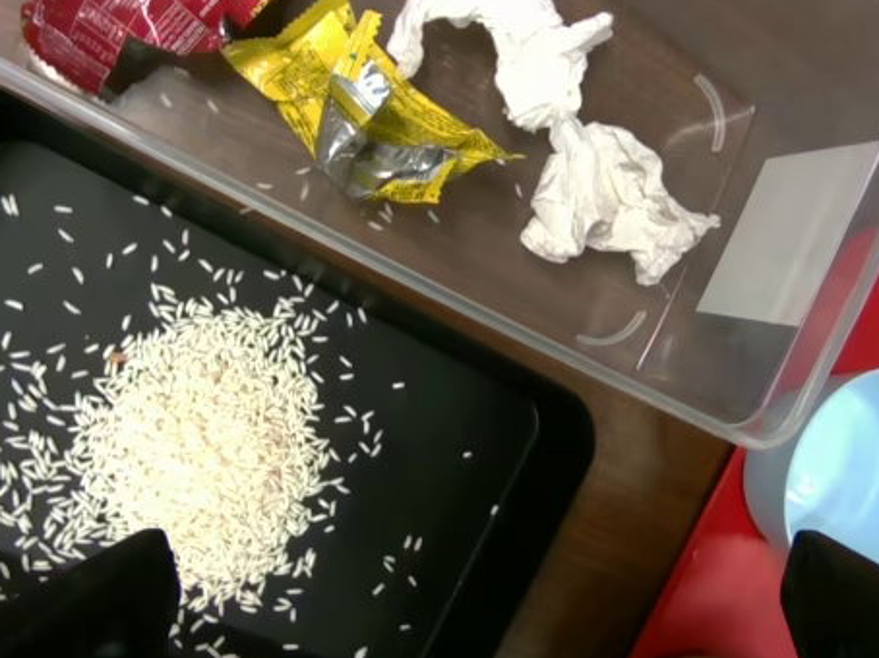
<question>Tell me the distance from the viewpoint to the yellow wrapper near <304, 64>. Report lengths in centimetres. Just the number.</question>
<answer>25</answer>
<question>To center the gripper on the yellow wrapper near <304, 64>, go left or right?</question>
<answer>left</answer>
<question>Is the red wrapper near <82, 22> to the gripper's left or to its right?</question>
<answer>left</answer>
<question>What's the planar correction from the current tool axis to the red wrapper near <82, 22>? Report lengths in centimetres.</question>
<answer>left: 14, up: 8</answer>
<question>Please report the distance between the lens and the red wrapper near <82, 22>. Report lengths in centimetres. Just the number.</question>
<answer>21</answer>
